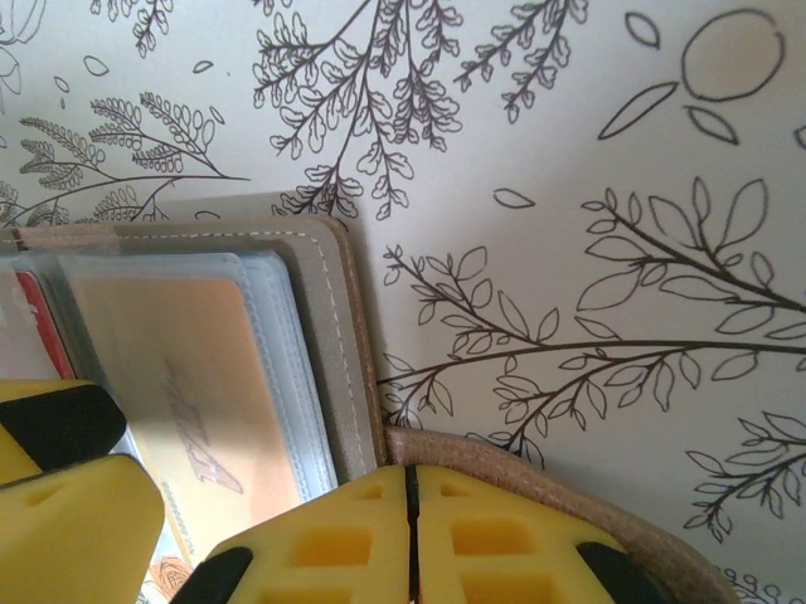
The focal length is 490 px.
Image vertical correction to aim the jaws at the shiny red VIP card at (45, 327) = up
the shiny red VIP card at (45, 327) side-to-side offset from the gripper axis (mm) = left 91
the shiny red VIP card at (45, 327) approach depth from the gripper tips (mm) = 38
